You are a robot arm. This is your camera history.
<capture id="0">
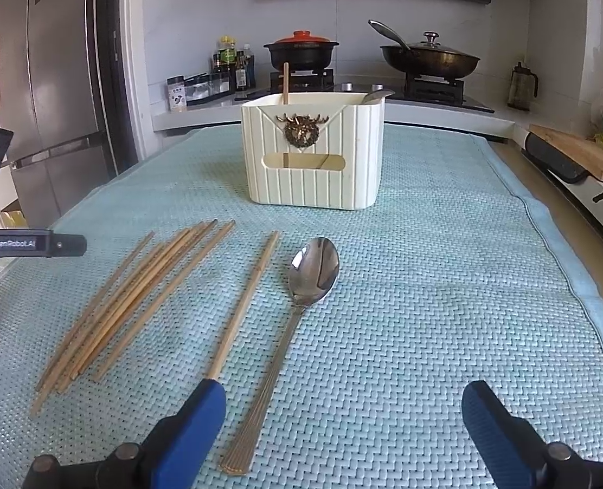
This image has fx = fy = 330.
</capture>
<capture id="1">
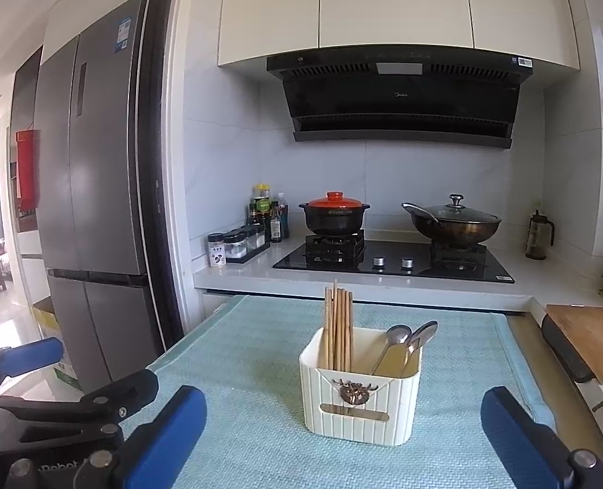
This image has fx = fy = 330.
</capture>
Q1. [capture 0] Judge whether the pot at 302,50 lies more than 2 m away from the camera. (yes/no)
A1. no

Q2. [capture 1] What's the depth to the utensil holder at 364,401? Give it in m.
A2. ~0.391 m

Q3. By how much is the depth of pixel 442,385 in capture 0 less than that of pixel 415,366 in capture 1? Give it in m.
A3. 0.228 m

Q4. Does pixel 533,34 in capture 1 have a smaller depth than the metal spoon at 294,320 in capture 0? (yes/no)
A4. no

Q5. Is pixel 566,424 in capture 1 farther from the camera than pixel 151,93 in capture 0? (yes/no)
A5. no

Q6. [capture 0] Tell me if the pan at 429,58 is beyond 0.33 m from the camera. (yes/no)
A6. yes

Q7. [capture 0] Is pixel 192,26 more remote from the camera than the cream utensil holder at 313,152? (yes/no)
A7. yes

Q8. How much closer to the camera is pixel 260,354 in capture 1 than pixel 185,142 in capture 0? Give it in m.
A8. 0.109 m

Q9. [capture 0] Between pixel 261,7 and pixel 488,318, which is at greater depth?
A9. pixel 261,7

